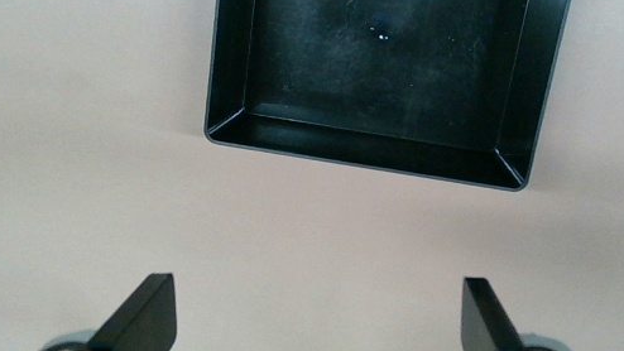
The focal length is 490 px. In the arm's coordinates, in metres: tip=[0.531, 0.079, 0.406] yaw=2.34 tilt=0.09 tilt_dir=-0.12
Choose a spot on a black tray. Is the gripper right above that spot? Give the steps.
Black tray: pixel (387, 37)
Spot straight below the gripper: (368, 102)
Error right in the image ≈ 0.021 m
Error up in the image ≈ 0.075 m
Image right, in the arm's axes = (cos(yaw), sin(yaw)) = (cos(2.34), sin(2.34)) = (-0.696, 0.718)
Image up, in the arm's axes = (-sin(yaw), cos(yaw)) = (-0.718, -0.696)
Move = error right × image right + error up × image up = 0.021 × (-0.696, 0.718) + 0.075 × (-0.718, -0.696) = (-0.068, -0.037) m
Target = tip + move = (0.531, 0.079) + (-0.068, -0.037) = (0.463, 0.042) m
Length of the move = √((-0.068)² + (-0.037)²) = 0.077 m
Lined up (within 0.02 m)? 0.077 ≥ 0.02, so no
